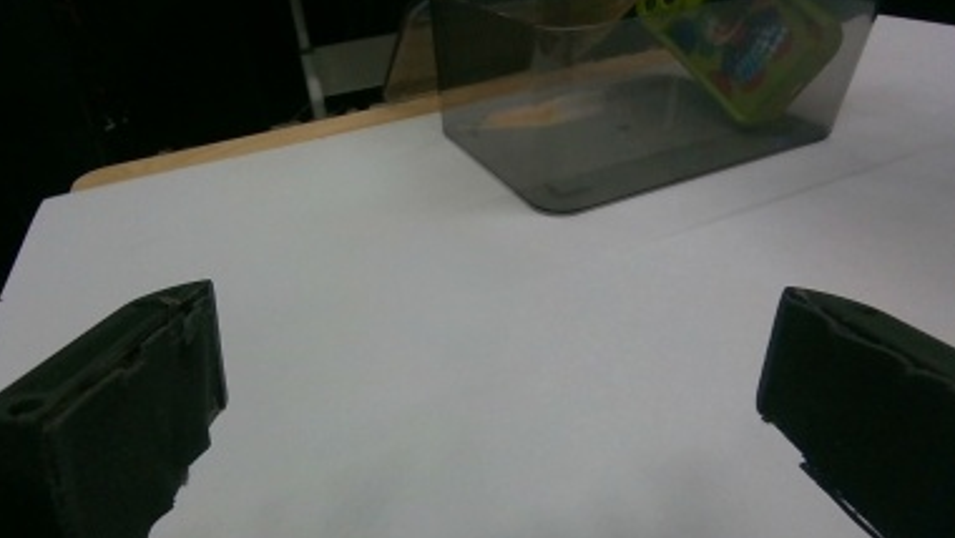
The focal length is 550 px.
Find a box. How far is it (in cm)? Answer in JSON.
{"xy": [627, 86], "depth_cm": 27.3}
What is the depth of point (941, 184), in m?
0.30
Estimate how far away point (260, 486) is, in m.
0.18
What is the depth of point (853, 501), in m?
0.07
